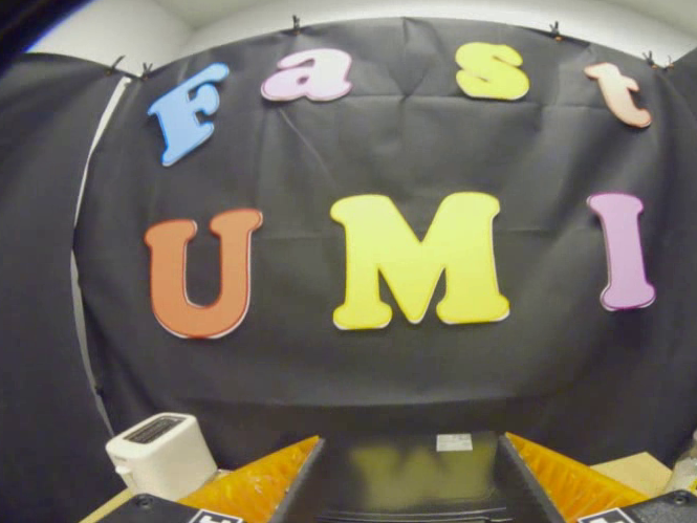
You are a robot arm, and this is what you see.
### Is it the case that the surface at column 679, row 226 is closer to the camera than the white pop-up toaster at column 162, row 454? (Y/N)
N

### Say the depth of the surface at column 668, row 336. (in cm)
About 52.2cm

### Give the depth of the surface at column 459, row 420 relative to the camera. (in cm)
About 57.5cm

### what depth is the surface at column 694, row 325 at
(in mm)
About 508mm

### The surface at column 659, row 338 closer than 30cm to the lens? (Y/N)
N

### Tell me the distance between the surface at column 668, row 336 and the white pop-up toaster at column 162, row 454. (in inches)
About 43.7in

